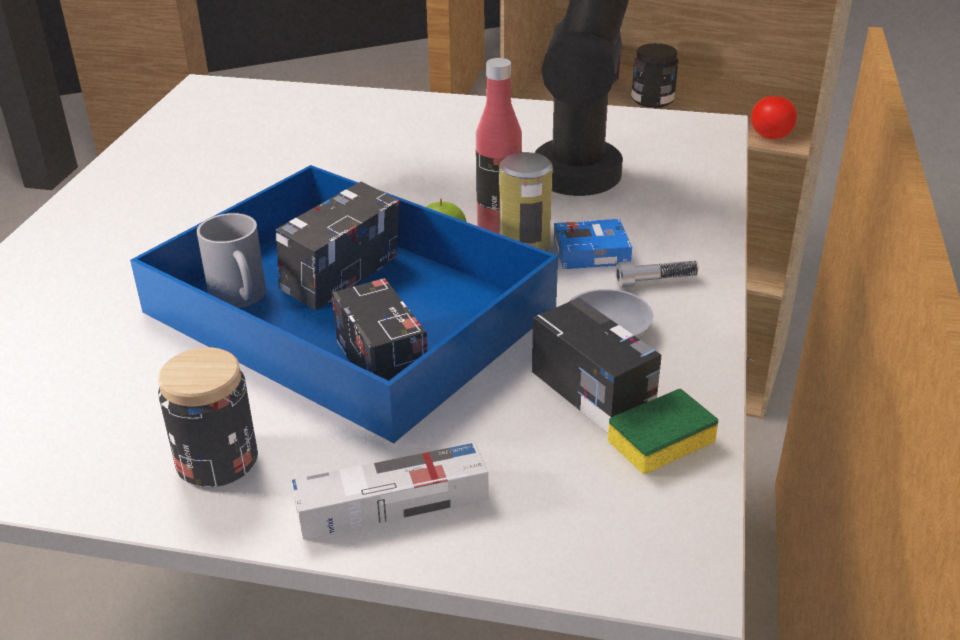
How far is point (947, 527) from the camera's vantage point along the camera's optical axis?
0.90 metres

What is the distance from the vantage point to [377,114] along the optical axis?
5.720 ft

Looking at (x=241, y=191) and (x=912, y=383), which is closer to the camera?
(x=912, y=383)

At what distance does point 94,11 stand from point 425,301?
2.14 m

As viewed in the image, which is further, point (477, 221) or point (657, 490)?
point (477, 221)

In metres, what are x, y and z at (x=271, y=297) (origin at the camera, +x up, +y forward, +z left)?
(0.028, 1.298, 0.255)

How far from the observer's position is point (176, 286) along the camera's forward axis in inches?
47.22

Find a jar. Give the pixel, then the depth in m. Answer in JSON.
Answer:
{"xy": [207, 417], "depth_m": 0.976}

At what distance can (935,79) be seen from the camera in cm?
387.5

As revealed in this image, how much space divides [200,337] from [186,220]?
0.30 meters

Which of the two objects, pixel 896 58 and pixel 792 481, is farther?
pixel 896 58

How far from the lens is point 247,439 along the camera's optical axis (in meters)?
1.02

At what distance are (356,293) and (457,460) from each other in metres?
0.26

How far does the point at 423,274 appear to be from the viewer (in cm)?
133.7

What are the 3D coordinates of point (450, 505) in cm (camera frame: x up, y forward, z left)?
(-17.6, 100.3, 2.8)

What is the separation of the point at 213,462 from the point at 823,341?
1085mm

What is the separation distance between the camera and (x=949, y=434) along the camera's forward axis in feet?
3.03

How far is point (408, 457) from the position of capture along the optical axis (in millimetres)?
1011
